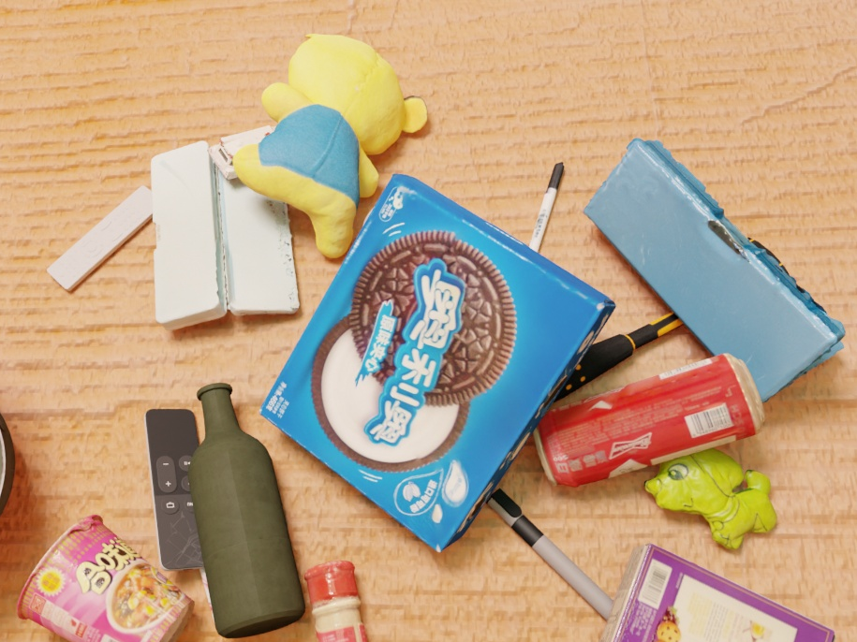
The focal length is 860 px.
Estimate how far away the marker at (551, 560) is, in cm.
69.2
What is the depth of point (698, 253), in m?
0.687
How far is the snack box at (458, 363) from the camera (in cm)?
69.1
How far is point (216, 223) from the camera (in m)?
0.806
